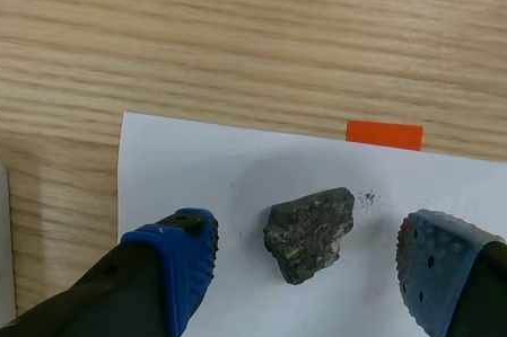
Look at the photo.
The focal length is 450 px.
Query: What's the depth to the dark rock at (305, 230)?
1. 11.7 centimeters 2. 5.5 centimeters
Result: 1.
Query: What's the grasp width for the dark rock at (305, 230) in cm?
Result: 2.5 centimeters
